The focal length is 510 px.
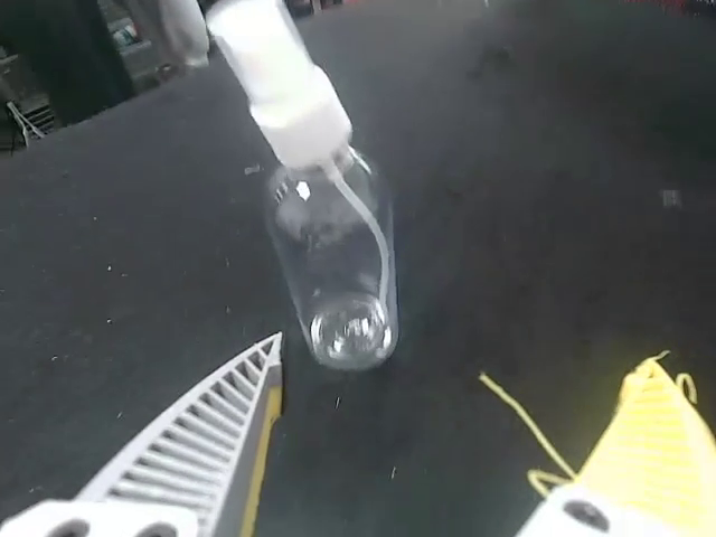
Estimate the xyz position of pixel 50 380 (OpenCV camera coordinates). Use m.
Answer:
(-0.134, 0.054, 0.232)

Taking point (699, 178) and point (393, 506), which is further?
point (699, 178)

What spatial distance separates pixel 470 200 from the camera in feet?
0.90

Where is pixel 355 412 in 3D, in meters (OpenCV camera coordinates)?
(0.004, 0.060, 0.205)

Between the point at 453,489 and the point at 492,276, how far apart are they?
9.9 centimetres

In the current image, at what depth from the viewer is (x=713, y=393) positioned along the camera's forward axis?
19.3cm

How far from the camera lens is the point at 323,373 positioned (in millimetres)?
217

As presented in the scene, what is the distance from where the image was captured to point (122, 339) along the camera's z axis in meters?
0.24

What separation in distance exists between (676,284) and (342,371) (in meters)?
0.15

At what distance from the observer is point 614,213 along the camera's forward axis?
25.6 centimetres

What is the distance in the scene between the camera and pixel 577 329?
0.22 meters

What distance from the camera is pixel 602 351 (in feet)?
0.69

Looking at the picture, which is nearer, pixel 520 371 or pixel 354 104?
pixel 520 371

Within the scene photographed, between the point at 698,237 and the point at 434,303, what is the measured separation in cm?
12.9

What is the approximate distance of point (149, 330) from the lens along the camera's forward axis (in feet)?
0.80

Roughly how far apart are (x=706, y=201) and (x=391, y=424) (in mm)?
194

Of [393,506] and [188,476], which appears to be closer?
[188,476]

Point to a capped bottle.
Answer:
[336, 257]
